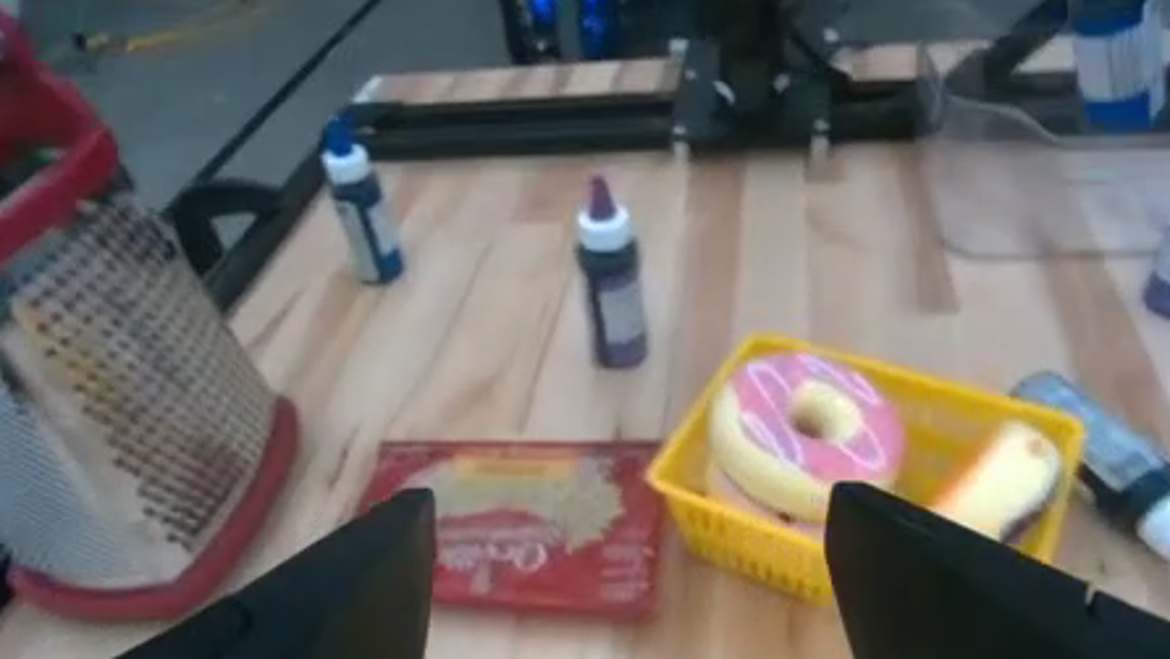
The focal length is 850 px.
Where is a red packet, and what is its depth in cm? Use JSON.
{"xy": [549, 510], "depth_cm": 42.1}
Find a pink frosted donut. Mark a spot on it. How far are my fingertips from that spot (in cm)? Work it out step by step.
Where the fingertips would meet: pixel (643, 522), depth: about 11.0 cm
Pink frosted donut: pixel (806, 429), depth: about 37.8 cm
Forward = object depth - fingertip depth = 37.8 - 11.0 = 26.8 cm
Right of the fingertips: about 9.8 cm
Down from the fingertips: about 0.6 cm
Total distance = sqrt(forward^2 + right^2 + down^2) = sqrt(26.8^2 + 9.8^2 + 0.6^2) = 28.5 cm
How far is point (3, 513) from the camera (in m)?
0.378
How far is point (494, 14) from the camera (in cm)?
358.3
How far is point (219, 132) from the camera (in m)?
3.048
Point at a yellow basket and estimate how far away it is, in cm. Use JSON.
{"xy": [953, 413], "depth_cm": 38.2}
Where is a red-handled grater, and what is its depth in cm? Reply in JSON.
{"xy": [106, 421], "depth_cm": 36.0}
